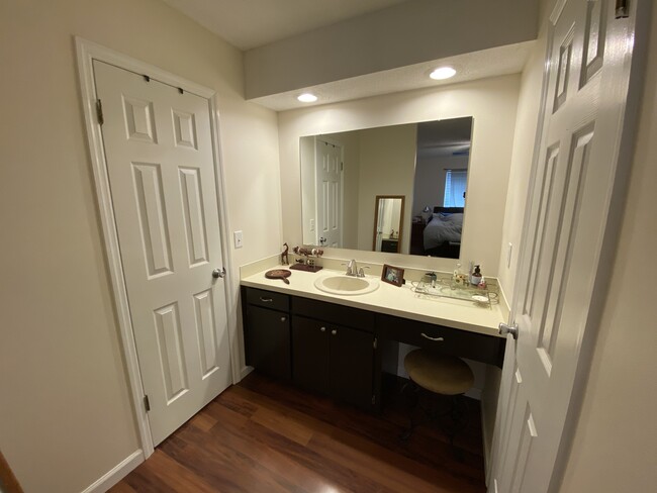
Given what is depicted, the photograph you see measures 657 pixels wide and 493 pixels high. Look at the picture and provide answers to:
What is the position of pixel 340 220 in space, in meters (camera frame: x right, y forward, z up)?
(0.10, 2.28, 0.22)

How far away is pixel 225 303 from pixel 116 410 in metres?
0.81

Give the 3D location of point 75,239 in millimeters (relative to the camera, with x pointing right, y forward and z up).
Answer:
(-1120, 1205, 29)

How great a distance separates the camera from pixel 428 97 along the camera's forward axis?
180cm

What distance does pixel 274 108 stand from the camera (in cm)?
222

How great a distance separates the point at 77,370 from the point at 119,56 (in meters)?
1.47

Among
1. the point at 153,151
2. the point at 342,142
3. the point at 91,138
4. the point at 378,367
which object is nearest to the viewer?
the point at 91,138

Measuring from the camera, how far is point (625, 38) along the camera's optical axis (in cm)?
47

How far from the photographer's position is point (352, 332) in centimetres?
173

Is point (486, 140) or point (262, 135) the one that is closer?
point (486, 140)

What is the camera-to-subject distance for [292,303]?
1907 millimetres

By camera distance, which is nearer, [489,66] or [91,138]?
[91,138]

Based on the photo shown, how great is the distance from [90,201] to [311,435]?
1770 mm

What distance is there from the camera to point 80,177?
120 cm

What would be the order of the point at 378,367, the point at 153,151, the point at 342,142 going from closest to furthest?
the point at 153,151 → the point at 378,367 → the point at 342,142

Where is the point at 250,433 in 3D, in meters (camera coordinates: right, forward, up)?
(-0.50, 1.73, -1.19)

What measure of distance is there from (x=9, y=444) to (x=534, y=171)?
232 cm

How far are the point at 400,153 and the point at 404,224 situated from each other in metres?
0.52

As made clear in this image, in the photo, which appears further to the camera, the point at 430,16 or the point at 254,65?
the point at 254,65

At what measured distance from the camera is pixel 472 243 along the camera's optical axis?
1816 mm

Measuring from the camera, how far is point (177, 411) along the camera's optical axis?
172 centimetres

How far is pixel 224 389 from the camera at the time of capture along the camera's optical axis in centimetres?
209

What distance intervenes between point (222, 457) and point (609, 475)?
178cm
